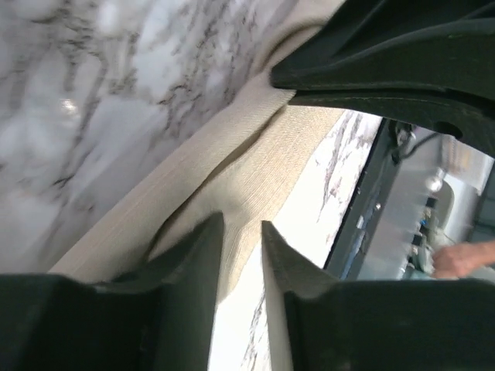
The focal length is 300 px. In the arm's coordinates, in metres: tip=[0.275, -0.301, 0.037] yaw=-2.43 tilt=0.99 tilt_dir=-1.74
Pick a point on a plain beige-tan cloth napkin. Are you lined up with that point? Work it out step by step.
Plain beige-tan cloth napkin: pixel (240, 168)
Going straight down, the gripper lands at: (223, 222)
Offset right in the image ≈ 0.008 m
Offset up in the image ≈ 0.028 m
Image right, in the arm's axes = (cos(yaw), sin(yaw)) = (cos(-2.43), sin(-2.43)) = (-0.757, -0.653)
Image up, in the arm's axes = (-sin(yaw), cos(yaw)) = (0.653, -0.757)
Move = offset right × image right + offset up × image up = 0.008 × (-0.757, -0.653) + 0.028 × (0.653, -0.757) = (0.012, -0.026) m
Goal = tip + move = (0.275, -0.301) + (0.012, -0.026) = (0.287, -0.327) m
Distance to move = √(0.012² + (-0.026)²) = 0.029 m
Lined up (within 0.02 m)? 0.029 ≥ 0.02, so no
